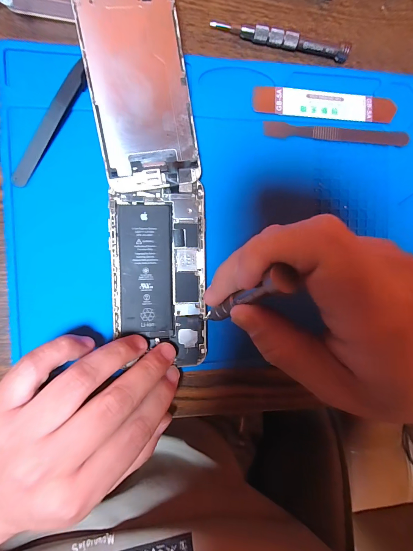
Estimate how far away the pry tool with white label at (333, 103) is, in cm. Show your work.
Edges: (252, 98), (395, 113)
Real span parallel to the image plane: about 11.1 cm
Apparent span = sqrt((395 - 252)^2 + (113 - 98)^2) = 144 px
Focal length: about 270 px
Depth = focal length * real span / apparent span = 270 * 11.1 / 144 = 20.8 cm
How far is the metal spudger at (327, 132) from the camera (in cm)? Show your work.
Edges: (263, 128), (409, 140)
Real span parallel to the image plane: about 11.4 cm
Apparent span = sqrt((409 - 263)^2 + (140 - 128)^2) = 146 px
Depth = focal length * real span / apparent span = 270 * 11.4 / 146 = 21.1 cm
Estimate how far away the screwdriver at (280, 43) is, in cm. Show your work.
Edges: (210, 23), (348, 55)
Real span parallel to the image plane: about 10.5 cm
Apparent span = sqrt((348 - 210)^2 + (55 - 23)^2) = 142 px
Depth = focal length * real span / apparent span = 270 * 10.5 / 142 = 20.0 cm
